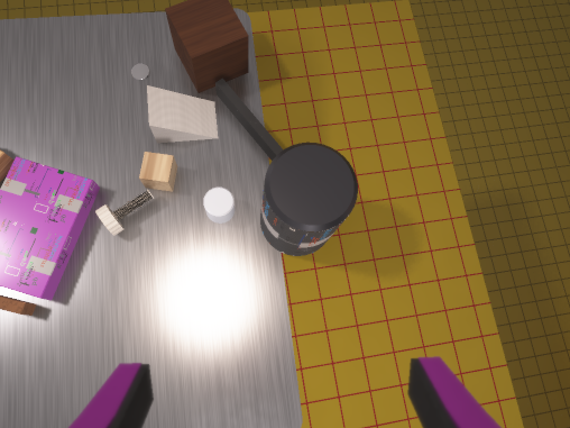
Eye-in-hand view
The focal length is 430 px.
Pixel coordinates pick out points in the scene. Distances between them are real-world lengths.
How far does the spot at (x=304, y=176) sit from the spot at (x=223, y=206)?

0.105 m.

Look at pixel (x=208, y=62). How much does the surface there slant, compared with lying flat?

90 deg.

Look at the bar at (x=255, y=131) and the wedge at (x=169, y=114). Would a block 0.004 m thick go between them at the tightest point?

Yep.

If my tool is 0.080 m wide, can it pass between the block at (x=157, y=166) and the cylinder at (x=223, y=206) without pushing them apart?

Nope.

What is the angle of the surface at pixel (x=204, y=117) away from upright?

58 deg.

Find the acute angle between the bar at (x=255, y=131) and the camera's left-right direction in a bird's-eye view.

51 deg.

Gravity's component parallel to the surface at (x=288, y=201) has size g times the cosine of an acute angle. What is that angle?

90 deg.

